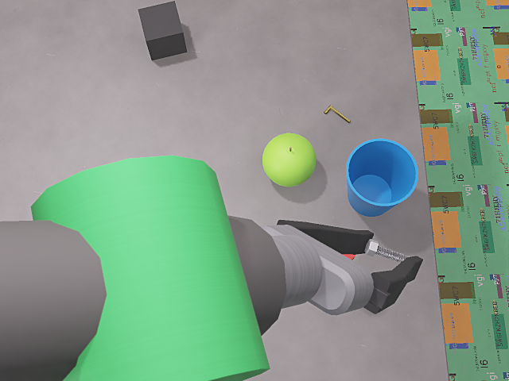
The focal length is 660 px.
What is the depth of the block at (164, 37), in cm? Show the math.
Actual span ≈ 7.1 cm
Opposite edges: (156, 5), (169, 56)
Apparent span = √((169 - 156)² + (56 - 5)²) = 53 px
Distance from the camera = focal length · actual span / apparent span = 660 · 7.1 / 53 = 88.4 cm
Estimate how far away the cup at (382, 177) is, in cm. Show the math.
Actual span ≈ 9.2 cm
Opposite edges: (382, 139), (382, 213)
Apparent span = 213 - 139 = 74 px
Distance from the camera = focal length · actual span / apparent span = 660 · 9.2 / 74 = 82.1 cm
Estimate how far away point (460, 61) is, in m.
1.732
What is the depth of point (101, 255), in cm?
28.6
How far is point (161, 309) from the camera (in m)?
0.279
